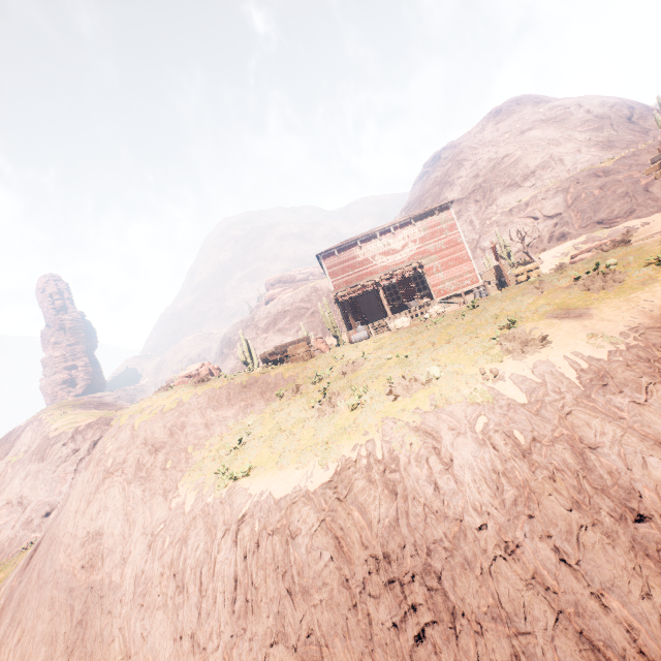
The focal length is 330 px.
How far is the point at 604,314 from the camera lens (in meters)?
9.42

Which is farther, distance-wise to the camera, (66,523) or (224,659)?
(66,523)

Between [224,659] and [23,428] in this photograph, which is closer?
[224,659]

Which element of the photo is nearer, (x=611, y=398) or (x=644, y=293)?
(x=611, y=398)

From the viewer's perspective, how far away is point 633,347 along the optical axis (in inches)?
308

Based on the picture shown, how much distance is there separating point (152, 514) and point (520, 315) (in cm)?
1484

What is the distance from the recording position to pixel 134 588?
10.1 meters

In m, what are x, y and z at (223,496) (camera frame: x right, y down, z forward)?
(-3.34, 5.18, 10.33)

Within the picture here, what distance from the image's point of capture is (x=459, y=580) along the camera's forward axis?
20.9 ft

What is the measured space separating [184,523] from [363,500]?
662 centimetres

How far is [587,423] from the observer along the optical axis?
6922 millimetres

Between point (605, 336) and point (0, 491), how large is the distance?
51.5 metres

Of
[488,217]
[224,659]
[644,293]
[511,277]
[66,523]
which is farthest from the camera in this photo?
[488,217]

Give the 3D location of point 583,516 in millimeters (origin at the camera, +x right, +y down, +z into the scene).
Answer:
(4680, 3455, 6125)

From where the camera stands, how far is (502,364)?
9.30 meters

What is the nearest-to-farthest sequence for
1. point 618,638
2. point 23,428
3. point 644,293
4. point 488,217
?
1. point 618,638
2. point 644,293
3. point 488,217
4. point 23,428

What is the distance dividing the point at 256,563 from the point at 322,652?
7.44 ft

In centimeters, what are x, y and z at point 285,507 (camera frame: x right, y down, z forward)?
(-115, 454, 847)

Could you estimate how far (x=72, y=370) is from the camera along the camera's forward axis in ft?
218

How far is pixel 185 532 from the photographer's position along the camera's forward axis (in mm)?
10242

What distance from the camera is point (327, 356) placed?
18.2 metres

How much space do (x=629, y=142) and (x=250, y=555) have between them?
57.7m

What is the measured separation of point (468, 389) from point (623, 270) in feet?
25.0
